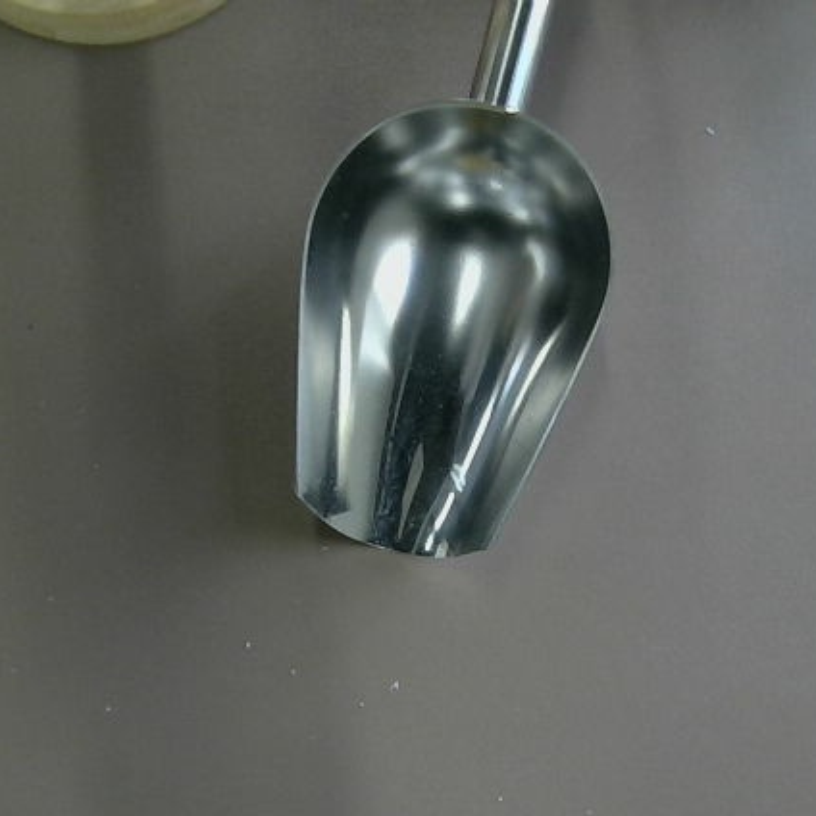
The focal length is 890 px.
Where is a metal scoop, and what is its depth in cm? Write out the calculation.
Location: (455, 387)
Endpoints: (302, 258), (607, 292)
Size in the image = √((607 − 302)² + (292 − 258)²) = 307 px
Real size ≈ 9.6 cm
Distance = focal length × real size / size in the image = 890 × 9.6 / 307 = 27.8 cm
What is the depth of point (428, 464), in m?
0.297
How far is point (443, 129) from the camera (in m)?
0.275
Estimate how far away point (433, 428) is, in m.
0.296
